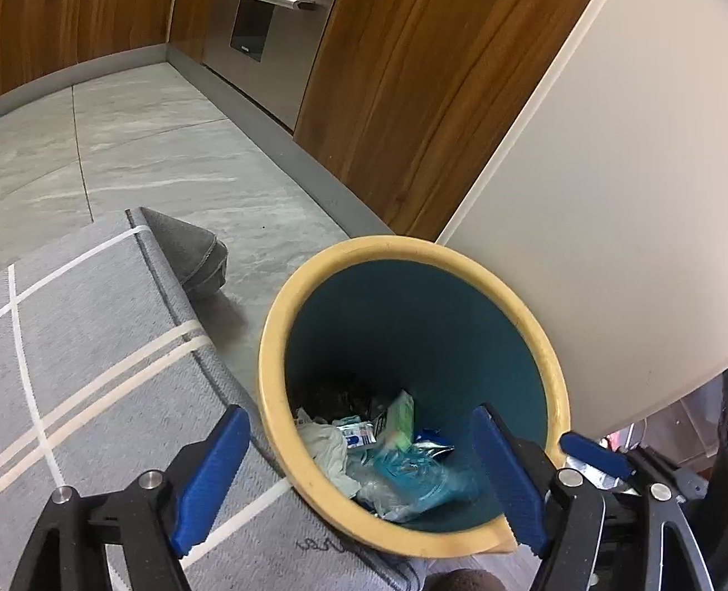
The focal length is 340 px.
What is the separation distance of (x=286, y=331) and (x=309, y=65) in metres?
0.58

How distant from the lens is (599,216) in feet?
0.78

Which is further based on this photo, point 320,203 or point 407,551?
point 320,203

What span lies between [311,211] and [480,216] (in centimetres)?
43.7

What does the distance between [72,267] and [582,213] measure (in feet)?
1.44

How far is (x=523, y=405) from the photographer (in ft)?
0.94

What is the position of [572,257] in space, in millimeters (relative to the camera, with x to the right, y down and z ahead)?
(191, -38, 271)

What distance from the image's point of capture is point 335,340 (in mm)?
345

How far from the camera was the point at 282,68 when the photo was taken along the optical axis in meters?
0.60

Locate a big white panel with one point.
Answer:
[644,154]

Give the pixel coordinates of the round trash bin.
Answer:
(276,360)

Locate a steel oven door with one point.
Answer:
(265, 32)

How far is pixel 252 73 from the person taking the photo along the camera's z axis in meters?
0.68

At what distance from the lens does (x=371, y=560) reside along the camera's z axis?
0.17m

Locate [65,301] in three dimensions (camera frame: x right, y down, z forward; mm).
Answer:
(-234, -2, 193)

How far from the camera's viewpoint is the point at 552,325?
31.0 cm

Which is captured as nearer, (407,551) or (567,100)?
(407,551)

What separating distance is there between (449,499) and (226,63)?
1.07 meters

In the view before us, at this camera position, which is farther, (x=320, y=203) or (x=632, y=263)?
(x=320, y=203)

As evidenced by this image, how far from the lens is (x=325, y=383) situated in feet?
1.25

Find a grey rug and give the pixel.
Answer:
[59, 360]
